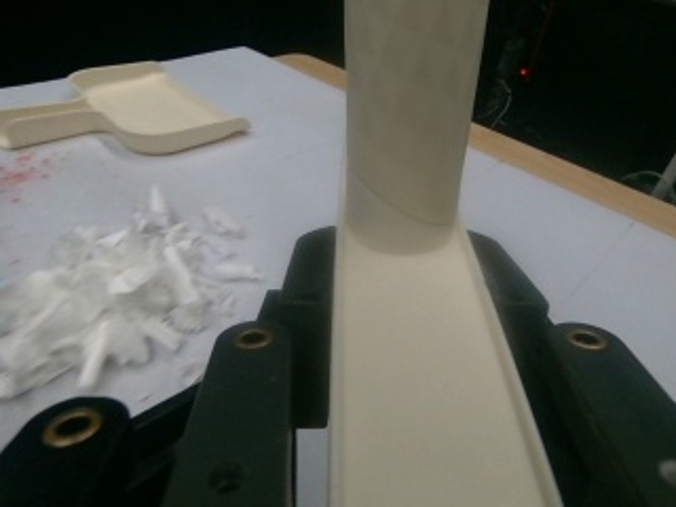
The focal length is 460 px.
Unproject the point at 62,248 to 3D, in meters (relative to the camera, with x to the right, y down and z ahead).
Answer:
(-0.165, -0.003, 0.282)

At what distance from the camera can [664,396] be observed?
5.8cm

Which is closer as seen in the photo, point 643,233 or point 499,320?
point 499,320

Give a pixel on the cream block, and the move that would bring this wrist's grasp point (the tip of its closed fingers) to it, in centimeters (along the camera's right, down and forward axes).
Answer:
[427, 360], offset (0.1, 1.0, -4.0)

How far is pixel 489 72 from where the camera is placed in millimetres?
1808

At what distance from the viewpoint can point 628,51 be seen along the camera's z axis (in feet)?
4.789

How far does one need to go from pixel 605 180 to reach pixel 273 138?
326 millimetres

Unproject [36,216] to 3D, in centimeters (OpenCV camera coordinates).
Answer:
(-19.5, -2.4, 30.4)

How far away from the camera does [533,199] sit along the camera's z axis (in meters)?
0.368

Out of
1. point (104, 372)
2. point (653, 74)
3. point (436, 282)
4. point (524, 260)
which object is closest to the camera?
point (436, 282)

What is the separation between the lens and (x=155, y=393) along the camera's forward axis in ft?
0.685

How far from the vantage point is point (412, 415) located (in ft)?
0.211

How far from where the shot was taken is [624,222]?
34.9 centimetres

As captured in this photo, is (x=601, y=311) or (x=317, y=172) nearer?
(x=601, y=311)

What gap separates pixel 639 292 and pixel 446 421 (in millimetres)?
287

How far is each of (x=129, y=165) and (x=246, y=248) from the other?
0.459ft

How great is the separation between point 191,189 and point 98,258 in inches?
3.51

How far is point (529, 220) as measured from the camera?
343 mm
